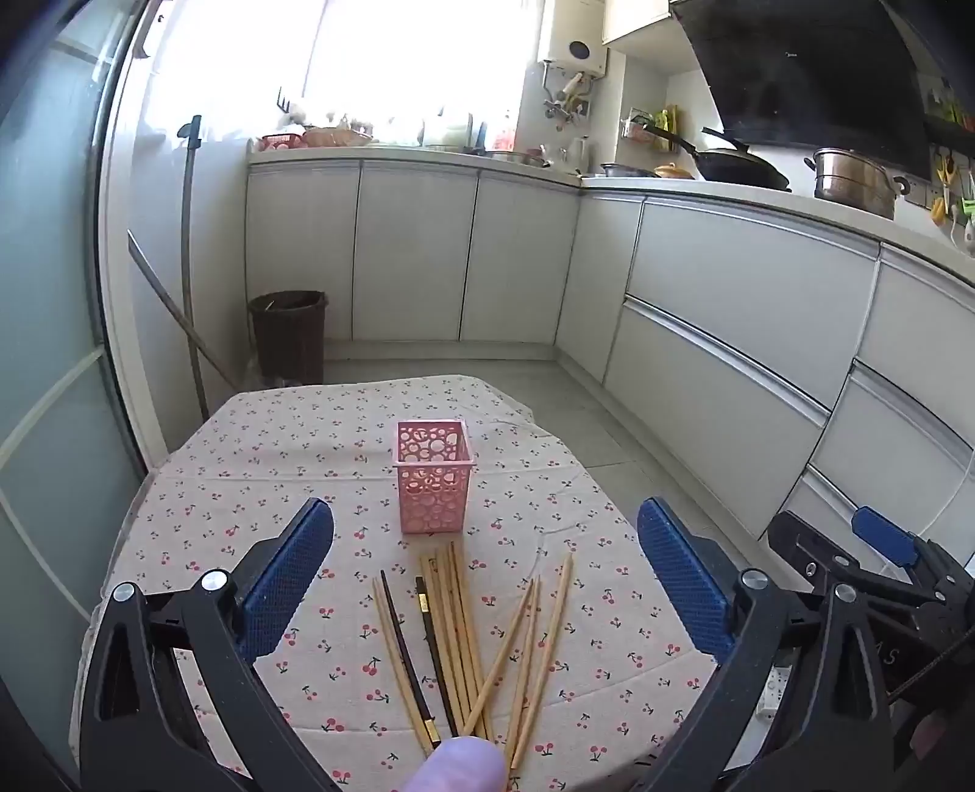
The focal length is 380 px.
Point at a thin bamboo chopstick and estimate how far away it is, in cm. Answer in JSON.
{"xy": [387, 617], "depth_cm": 28.4}
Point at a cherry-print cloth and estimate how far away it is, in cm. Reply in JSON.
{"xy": [627, 675], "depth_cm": 24.6}
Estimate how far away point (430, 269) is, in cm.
124.8
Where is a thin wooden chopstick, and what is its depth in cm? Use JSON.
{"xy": [567, 565], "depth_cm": 36.0}
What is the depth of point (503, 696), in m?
0.23
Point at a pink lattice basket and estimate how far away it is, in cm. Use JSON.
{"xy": [431, 463], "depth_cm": 33.5}
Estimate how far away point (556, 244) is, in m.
1.32
